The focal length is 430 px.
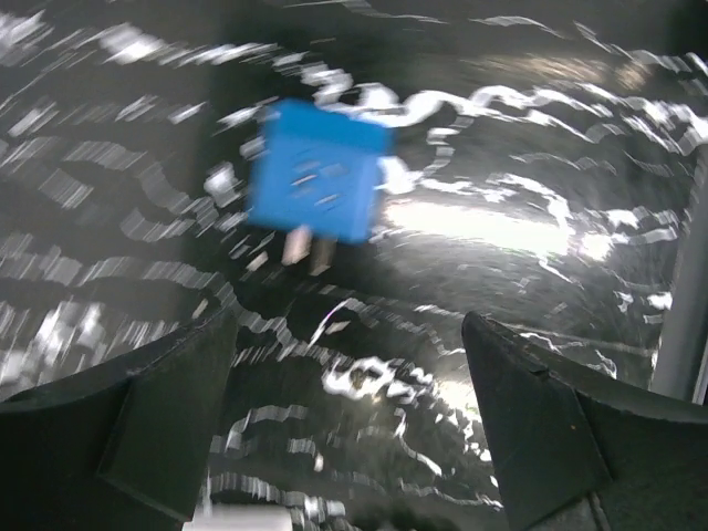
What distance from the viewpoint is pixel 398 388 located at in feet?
0.901

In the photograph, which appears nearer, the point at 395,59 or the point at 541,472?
the point at 541,472

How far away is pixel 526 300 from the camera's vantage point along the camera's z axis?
268 millimetres

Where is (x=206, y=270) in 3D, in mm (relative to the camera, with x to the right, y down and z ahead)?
(-95, 1, 274)

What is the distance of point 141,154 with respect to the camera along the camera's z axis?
0.270m

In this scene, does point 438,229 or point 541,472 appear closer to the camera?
point 541,472

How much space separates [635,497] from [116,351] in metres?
0.294

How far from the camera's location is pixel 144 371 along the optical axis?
9.0cm

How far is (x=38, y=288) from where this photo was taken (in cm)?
27.9

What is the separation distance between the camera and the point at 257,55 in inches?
10.35

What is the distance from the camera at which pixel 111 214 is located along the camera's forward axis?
274mm

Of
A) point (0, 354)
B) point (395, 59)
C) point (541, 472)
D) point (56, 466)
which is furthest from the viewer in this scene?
point (0, 354)

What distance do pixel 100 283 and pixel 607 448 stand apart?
294 millimetres

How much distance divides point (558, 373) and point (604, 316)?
0.679 feet

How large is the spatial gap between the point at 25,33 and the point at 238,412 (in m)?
0.273

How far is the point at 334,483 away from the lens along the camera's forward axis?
0.281 meters

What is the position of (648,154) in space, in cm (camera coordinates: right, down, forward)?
(17.7, -7.0, 25.8)

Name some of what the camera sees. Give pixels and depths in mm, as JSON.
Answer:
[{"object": "loose blue plug", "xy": [320, 184], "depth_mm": 209}]
